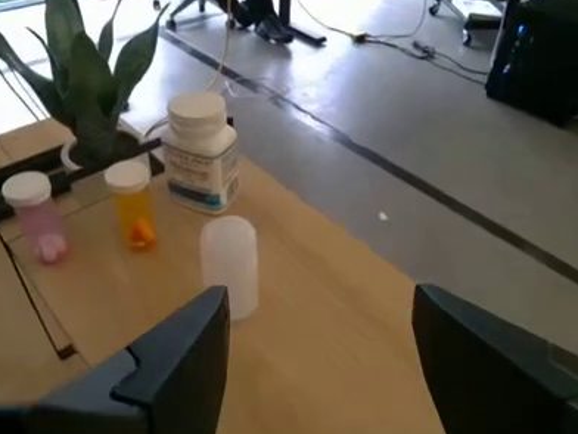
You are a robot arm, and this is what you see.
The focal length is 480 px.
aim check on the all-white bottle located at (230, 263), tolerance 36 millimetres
no
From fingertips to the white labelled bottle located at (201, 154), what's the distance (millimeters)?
I estimate 242 millimetres.
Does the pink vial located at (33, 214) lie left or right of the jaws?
The answer is left.
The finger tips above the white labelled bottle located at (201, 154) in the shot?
No.
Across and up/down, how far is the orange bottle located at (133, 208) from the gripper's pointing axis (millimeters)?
The sideways and vertical offset from the gripper's axis to the orange bottle located at (133, 208) is 110 millimetres to the left and 48 millimetres down.
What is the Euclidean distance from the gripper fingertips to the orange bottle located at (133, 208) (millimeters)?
Something like 235 millimetres.
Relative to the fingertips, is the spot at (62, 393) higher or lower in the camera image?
In the camera image, the spot at (62, 393) appears lower than the fingertips.
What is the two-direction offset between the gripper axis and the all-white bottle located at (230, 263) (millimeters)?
Move the gripper 40 millimetres to the left and 61 millimetres down.
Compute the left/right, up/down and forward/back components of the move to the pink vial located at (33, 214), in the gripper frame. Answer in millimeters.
The hand-frame displacement from the fingertips to the pink vial located at (33, 214) is 166 millimetres to the left, 44 millimetres down and 181 millimetres forward.
